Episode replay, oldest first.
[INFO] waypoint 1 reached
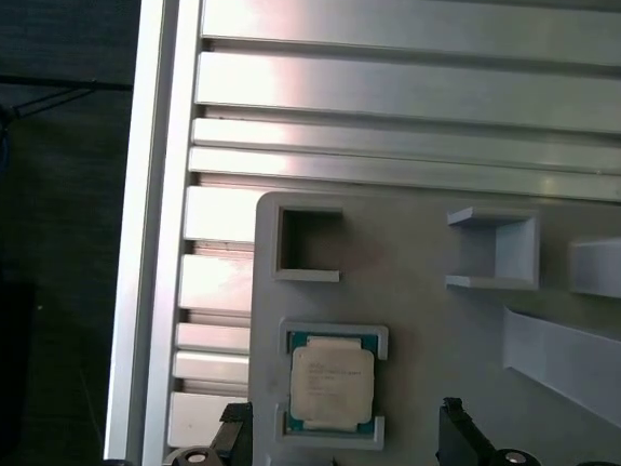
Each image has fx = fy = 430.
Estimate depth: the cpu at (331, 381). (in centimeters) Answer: Looks like 22 centimeters.
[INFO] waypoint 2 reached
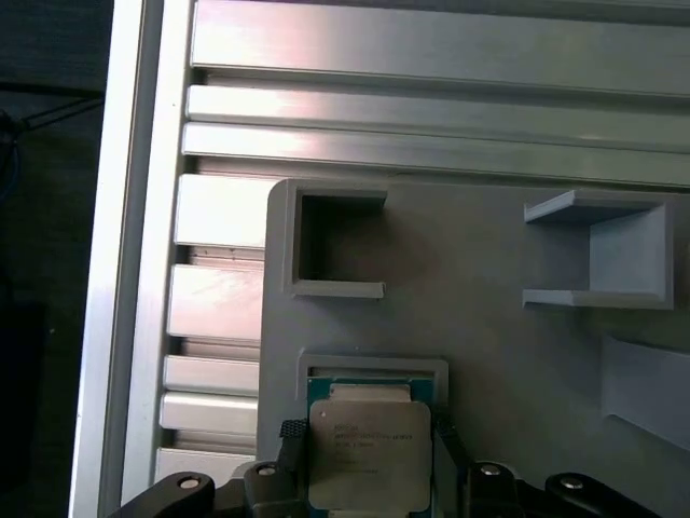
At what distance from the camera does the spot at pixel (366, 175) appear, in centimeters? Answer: Roughly 19 centimeters.
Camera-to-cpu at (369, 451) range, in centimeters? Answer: The depth is 15 centimeters.
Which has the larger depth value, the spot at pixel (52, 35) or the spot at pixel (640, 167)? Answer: The spot at pixel (52, 35) is farther.
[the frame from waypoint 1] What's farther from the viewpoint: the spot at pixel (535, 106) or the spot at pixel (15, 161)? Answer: It's the spot at pixel (15, 161).
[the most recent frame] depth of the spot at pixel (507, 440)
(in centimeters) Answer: Close to 17 centimeters.
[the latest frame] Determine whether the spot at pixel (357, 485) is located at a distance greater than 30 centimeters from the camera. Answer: No.
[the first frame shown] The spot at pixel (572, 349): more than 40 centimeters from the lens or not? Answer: No.
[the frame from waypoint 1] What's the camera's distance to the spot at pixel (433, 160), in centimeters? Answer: 25 centimeters.
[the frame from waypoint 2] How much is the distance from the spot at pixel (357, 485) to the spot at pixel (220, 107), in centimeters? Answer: I'd say 16 centimeters.
